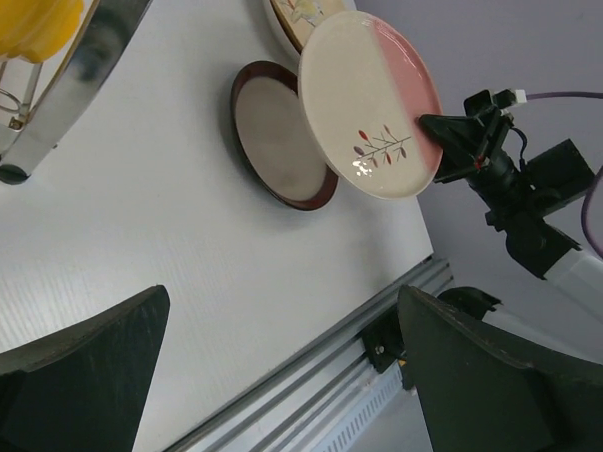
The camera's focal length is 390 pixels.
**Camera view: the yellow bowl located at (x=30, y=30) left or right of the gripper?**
left

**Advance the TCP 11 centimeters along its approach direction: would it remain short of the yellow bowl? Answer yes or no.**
yes

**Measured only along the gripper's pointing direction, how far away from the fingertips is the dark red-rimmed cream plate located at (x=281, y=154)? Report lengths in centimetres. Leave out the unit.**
32.8

